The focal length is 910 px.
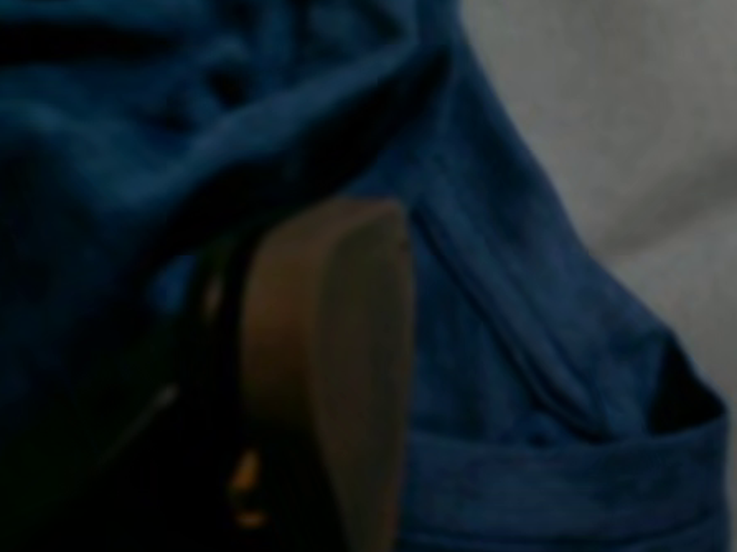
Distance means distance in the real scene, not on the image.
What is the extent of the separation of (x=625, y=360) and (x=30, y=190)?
9.8 cm

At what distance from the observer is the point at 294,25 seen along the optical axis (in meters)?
0.162

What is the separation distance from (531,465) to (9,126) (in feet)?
0.294

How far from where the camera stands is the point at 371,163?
15.6cm

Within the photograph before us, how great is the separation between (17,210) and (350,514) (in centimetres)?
6.8

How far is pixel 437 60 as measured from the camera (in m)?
0.155

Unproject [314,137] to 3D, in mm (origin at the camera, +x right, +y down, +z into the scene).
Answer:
(-7, -21, 143)

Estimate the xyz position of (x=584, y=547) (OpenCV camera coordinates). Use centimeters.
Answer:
(3.6, 4.6, 14.6)

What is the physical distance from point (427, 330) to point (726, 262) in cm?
6.4

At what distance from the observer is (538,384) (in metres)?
0.158

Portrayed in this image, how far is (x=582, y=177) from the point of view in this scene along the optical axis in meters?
0.169

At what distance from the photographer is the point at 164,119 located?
158mm

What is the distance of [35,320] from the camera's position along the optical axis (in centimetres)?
13.3

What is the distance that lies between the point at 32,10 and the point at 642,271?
0.359ft

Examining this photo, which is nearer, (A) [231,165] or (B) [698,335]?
(A) [231,165]

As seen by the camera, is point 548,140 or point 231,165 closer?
point 231,165

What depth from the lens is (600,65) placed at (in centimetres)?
17.3

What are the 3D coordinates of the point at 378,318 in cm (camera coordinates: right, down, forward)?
(0.2, 0.5, 9.7)

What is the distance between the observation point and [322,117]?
0.466ft

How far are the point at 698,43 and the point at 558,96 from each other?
0.034 m
